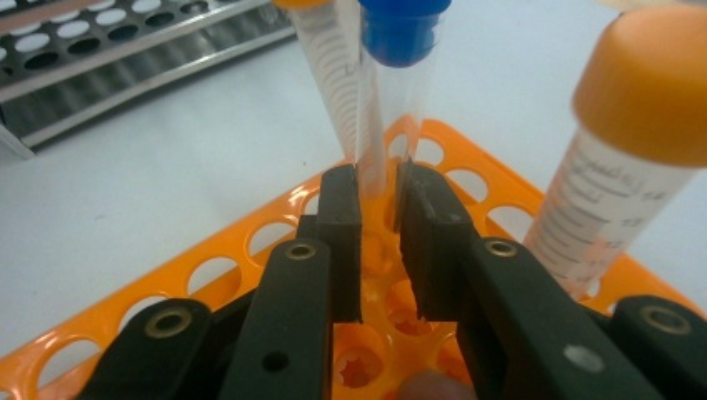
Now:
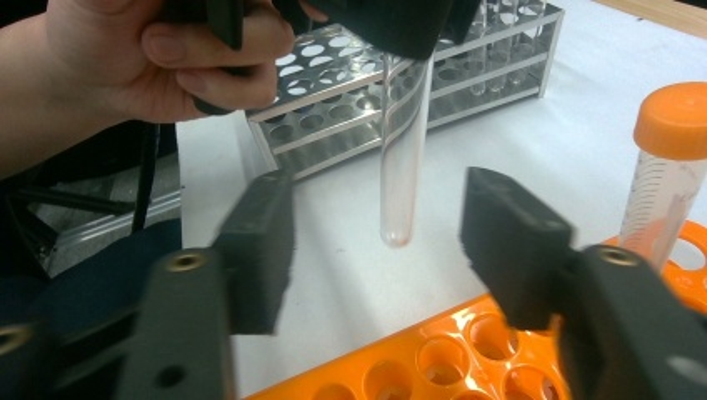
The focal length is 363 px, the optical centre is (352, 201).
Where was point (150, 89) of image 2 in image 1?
out of view
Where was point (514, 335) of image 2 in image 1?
[238, 276]
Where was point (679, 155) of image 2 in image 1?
[294, 2]
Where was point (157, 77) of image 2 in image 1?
out of view
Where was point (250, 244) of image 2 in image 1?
on the gripper
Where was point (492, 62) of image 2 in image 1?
out of view
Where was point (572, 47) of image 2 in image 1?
out of view
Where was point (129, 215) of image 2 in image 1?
out of view
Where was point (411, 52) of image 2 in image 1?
moved
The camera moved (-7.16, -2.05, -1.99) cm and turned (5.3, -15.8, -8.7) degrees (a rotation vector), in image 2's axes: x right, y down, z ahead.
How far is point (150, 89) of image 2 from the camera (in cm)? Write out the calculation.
In image 1: out of view, so can't triangulate
Estimated depth: about 18.3 cm
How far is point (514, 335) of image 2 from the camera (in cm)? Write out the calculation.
In image 1: (238, 276)
Lens distortion: small
Corrected for the turn = (238, 276) rotated by (-5.3, 15.8, 8.7) degrees = (328, 297)
Parallax in x = 328 - 514 = -186 px
Pixels from centre = 328 - 352 = -24 px
Depth = (focal length * move right - pixels from centre * move ahead) / parallax = (363 * (-7.16) - (-24) * (-1.99)) / (-186) = (-2599.08 - 47.76) / (-186) = -2646.84 / (-186) = 14.2 cm
